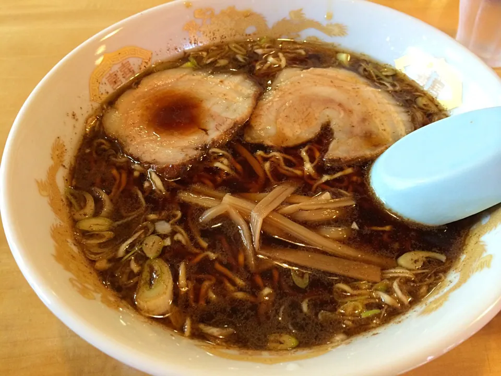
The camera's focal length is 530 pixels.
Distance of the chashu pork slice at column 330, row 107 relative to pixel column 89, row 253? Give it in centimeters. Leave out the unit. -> 13.3
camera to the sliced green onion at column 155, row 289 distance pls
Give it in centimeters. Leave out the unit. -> 20.2
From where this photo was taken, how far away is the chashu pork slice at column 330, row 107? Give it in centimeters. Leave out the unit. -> 26.4
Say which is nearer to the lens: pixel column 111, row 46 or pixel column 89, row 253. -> pixel column 89, row 253
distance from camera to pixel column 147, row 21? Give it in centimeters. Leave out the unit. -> 26.6
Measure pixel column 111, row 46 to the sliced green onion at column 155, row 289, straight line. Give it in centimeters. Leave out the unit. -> 12.3
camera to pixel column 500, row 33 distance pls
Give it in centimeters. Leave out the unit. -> 28.5
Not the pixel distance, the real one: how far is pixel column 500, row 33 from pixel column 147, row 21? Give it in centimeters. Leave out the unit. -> 18.6
